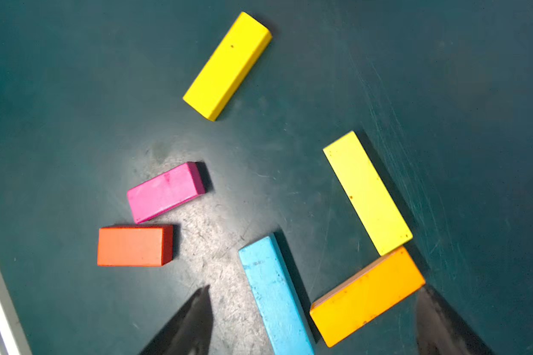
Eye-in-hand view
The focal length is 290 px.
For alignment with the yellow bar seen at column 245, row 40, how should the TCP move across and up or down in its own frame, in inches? left 2.2, then up 2.1
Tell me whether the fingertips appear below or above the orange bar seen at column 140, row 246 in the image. below
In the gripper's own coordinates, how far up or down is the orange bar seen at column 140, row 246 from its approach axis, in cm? down 9.2
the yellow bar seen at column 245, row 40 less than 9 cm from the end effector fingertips no
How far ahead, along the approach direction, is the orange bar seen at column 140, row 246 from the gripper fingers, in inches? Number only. 4.9
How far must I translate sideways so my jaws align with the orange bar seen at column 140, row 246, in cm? left 14.4
